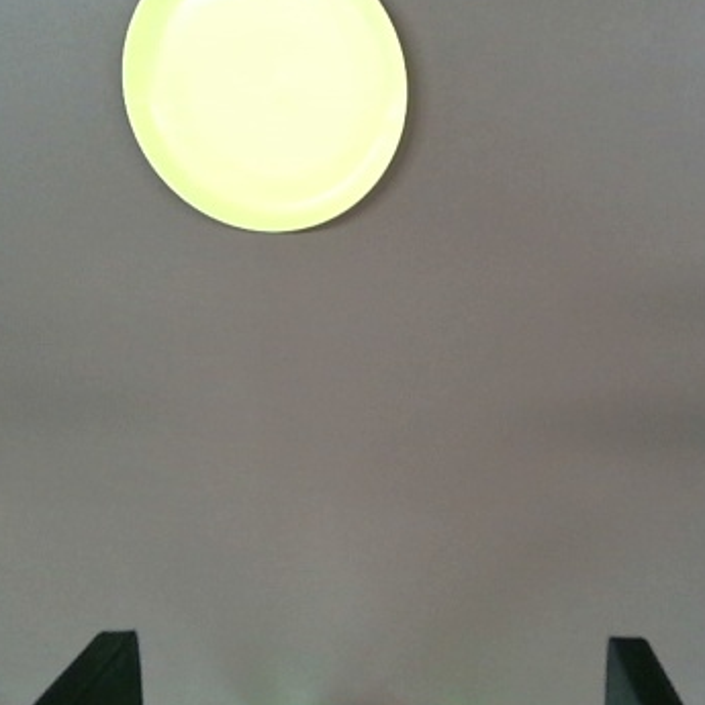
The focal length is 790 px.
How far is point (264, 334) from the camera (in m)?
0.591
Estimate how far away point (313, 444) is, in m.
0.622
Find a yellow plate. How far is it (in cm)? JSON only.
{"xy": [262, 70], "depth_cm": 52.4}
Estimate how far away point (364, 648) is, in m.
0.691
